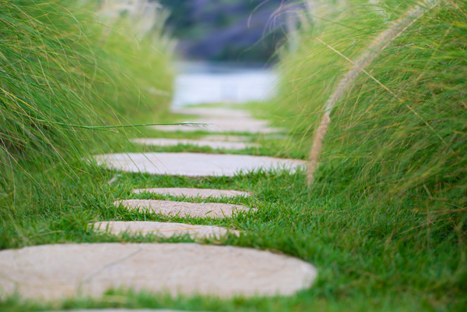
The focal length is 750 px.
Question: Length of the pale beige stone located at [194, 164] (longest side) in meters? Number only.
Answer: 0.79

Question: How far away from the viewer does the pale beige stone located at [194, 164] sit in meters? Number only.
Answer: 2.87

